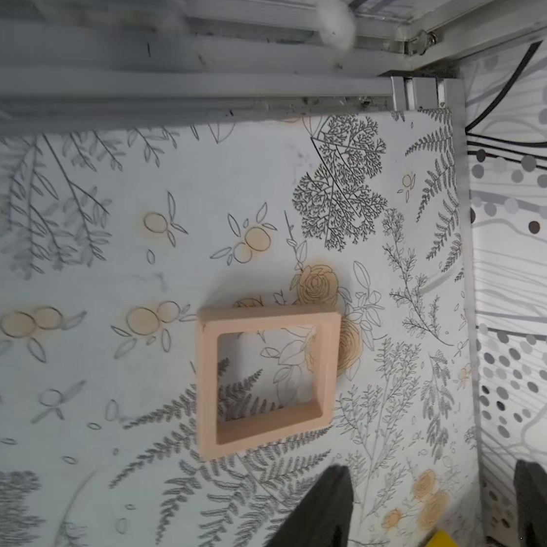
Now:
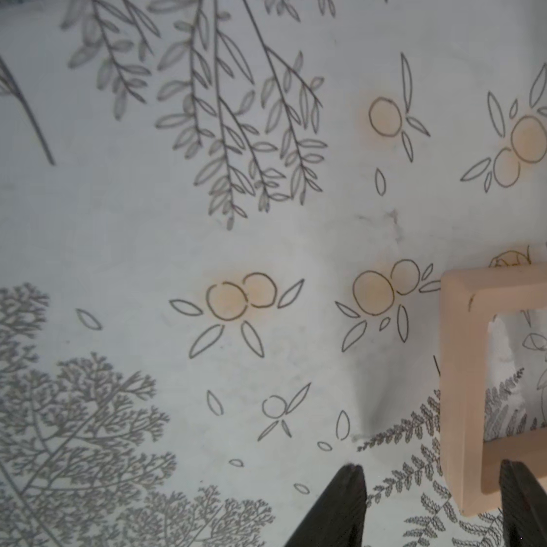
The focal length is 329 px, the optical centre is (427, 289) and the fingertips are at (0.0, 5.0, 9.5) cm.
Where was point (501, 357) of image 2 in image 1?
[245, 362]
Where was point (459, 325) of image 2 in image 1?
[200, 341]
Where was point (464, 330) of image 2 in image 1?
[202, 344]
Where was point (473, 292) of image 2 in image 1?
[205, 321]
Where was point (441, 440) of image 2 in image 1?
[197, 419]
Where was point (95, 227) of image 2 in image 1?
out of view
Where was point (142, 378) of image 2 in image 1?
out of view
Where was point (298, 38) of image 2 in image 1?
[94, 179]
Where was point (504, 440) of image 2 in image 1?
[246, 417]
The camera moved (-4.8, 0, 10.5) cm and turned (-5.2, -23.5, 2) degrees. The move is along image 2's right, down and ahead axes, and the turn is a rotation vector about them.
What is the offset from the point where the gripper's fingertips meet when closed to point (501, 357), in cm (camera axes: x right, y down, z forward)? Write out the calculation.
In image 1: (245, 362)
Lens distortion: small
Corrected for the turn = (245, 362) rotated by (5.2, 23.5, -2) degrees = (399, 327)
Disparity in x = 399 - 501 = -102 px
Pixels from centre = 399 - 427 = -28 px
Depth = (focal length * move right - pixels from centre * move ahead) / disparity = (329 * (-4.8) - (-28) * 10.5) / (-102) = (-1579.2 - (-294)) / (-102) = -1285.2 / (-102) = 12.6 cm
Right of the camera ≈ 2.8 cm
Down from the camera ≈ 2.4 cm
Offset = (right, down, depth) - fingertips = (2.8, 2.4, 12.6) - (0.0, 5.0, 9.5) = (2.8, -2.6, 3.1) cm
Between the fingers? no
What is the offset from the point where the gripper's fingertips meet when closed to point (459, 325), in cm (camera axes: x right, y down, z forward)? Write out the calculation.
In image 1: (200, 341)
Lens distortion: small
Corrected for the turn = (200, 341) rotated by (5.2, 23.5, -2) degrees = (365, 309)
Disparity in x = 365 - 459 = -94 px
Pixels from centre = 365 - 427 = -62 px
Depth = (focal length * move right - pixels from centre * move ahead) / disparity = (329 * (-4.8) - (-62) * 10.5) / (-94) = (-1579.2 - (-651)) / (-94) = -928.2 / (-94) = 9.9 cm
Right of the camera = (x - centre x) * depth / focal length = (459 - 427) * 9.9 / 329 = 1.0 cm
Down from the camera = (y - centre y) * depth / focal length = (325 - 289) * 9.9 / 329 = 1.1 cm
Offset = (right, down, depth) - fingertips = (1.0, 1.1, 9.9) - (0.0, 5.0, 9.5) = (1.0, -3.9, 0.4) cm
Between the fingers? no
